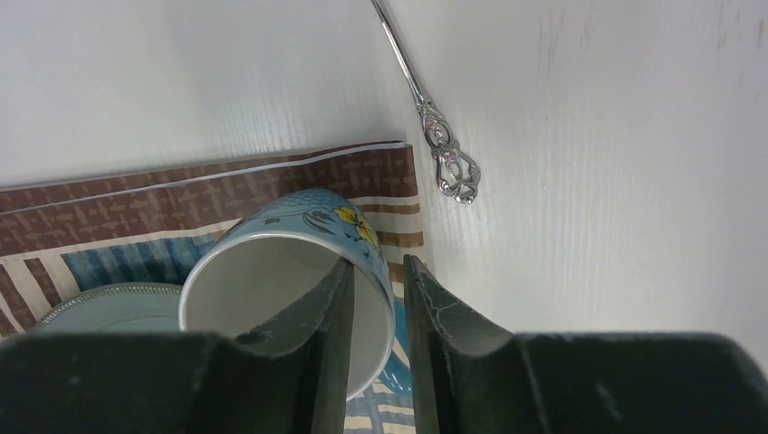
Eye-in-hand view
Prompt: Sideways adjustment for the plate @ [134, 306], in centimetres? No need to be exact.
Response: Probably 16cm to the left.

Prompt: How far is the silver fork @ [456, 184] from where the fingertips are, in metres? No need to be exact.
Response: roughly 0.10m

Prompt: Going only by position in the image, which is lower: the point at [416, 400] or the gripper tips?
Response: The point at [416, 400] is lower in the image.

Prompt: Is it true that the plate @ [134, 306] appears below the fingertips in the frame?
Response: Yes.

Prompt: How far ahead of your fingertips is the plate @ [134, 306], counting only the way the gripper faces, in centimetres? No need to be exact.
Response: Close to 3cm.

